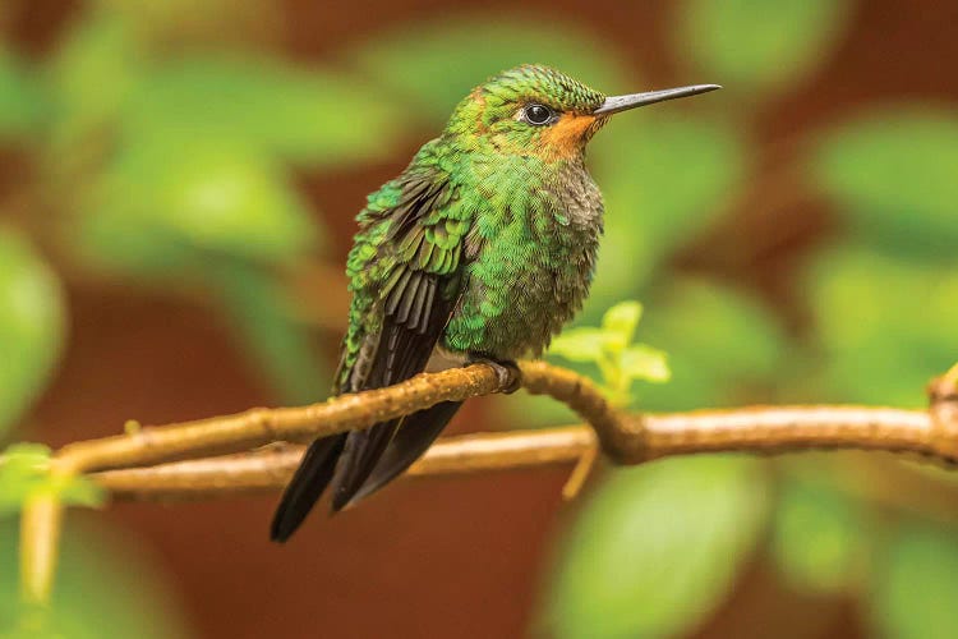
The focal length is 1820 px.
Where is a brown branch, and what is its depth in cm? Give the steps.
Location: (290, 456)
Edge pixels: (98, 483), (593, 441)
Size in pixels = √((593 - 98)² + (483 - 441)²) = 497 px
Physical size ≈ 8.4 cm
Depth = focal length × physical size / size in pixels = 1820 × 8.4 / 497 = 30.8 cm
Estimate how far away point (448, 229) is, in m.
0.29
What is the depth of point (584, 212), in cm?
30.7
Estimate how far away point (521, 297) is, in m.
0.31
